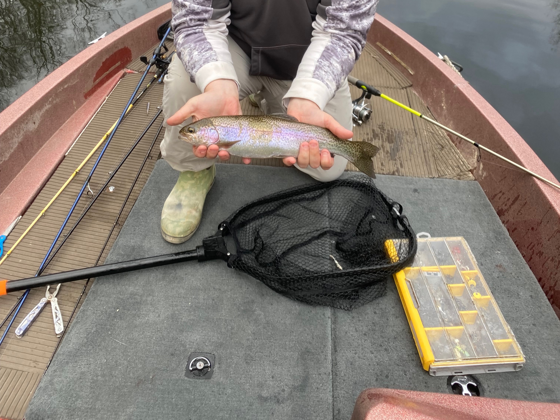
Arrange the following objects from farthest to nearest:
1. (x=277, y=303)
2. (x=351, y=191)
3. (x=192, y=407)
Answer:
(x=351, y=191) > (x=277, y=303) > (x=192, y=407)

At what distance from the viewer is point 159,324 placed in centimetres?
201

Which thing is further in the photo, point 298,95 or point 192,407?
point 298,95

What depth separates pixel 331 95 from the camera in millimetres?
2311

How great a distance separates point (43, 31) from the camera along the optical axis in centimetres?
758

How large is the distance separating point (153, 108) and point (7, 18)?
7.09 meters

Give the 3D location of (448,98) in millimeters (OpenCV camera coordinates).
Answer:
(1839, -1213, 3654)

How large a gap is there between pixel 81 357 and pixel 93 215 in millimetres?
1131

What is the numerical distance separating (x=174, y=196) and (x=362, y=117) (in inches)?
86.5

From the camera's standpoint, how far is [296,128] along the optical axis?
83.6 inches

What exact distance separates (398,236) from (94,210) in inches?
91.2

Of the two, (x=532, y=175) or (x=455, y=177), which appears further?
(x=455, y=177)

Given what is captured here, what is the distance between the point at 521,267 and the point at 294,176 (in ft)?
6.09

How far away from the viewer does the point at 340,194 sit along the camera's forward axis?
109 inches

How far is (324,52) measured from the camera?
227 centimetres

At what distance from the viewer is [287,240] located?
7.95 ft

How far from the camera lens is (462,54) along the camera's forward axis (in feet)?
27.1

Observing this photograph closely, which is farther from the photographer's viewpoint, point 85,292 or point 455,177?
point 455,177

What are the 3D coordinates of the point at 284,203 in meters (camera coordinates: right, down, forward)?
(0.03, -0.05, 2.59)

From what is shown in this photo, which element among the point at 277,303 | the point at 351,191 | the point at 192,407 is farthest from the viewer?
the point at 351,191

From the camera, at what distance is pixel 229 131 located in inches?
82.1

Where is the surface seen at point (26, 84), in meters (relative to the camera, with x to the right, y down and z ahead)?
(-4.73, -2.34, 6.25)

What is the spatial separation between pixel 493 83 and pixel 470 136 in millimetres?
5625
